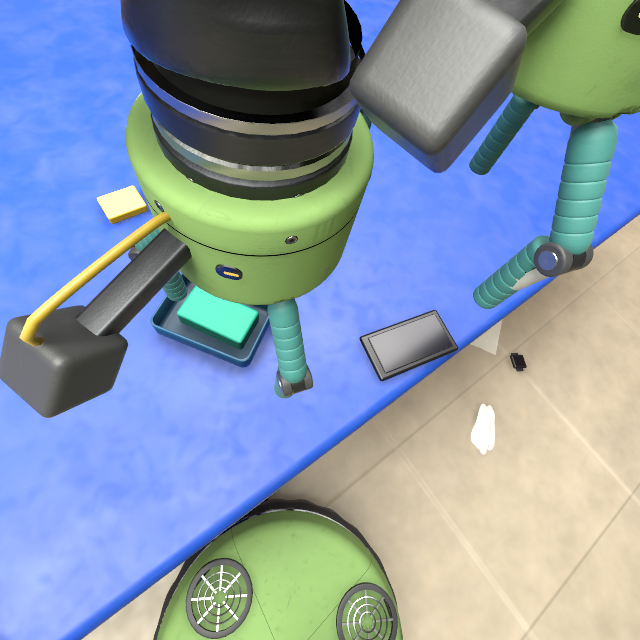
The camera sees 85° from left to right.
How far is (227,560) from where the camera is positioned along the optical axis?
76.3 cm

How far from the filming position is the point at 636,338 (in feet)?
4.903

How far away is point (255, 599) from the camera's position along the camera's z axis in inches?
29.39

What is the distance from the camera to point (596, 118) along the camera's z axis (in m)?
0.114

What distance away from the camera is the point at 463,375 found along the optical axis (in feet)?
4.273

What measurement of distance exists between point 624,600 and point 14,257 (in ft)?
5.718

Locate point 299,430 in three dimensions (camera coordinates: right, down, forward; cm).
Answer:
(-2.5, 13.4, 42.2)

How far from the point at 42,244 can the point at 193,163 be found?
0.510 m

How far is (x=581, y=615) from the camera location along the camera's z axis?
3.392 ft

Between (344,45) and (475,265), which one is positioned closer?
(344,45)

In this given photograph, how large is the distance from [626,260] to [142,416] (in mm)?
2152

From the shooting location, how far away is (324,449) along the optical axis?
42.1 centimetres

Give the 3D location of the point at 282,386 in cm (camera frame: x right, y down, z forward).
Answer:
(-1.9, 3.3, 17.2)

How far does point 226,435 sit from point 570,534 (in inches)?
50.77

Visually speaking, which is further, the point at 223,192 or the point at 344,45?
the point at 223,192

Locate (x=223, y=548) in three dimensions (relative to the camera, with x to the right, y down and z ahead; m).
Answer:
(-0.217, 0.514, 0.784)

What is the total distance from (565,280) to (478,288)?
1733 mm

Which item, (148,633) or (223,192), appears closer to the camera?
(223,192)

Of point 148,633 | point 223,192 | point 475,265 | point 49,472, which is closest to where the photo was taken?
point 223,192

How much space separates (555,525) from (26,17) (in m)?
1.869

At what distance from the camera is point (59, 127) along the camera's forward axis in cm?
56.2

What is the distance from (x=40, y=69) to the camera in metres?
0.610

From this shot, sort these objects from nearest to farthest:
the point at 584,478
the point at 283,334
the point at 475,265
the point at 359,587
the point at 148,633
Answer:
the point at 283,334 → the point at 475,265 → the point at 359,587 → the point at 148,633 → the point at 584,478
